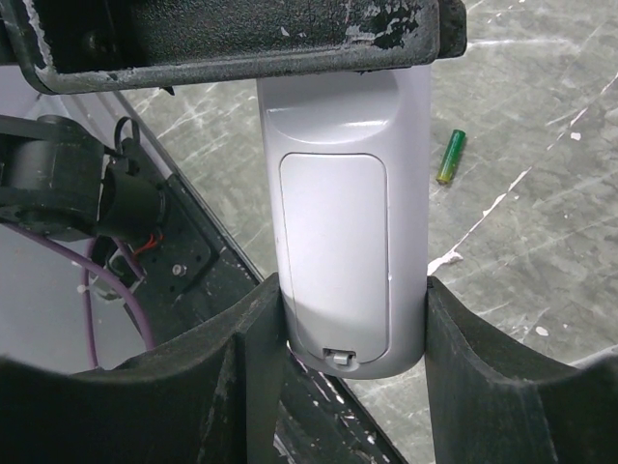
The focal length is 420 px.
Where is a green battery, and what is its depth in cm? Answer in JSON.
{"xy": [451, 159], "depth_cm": 32.6}
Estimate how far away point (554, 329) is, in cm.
28.3
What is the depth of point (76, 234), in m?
0.341
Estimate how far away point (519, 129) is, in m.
0.321
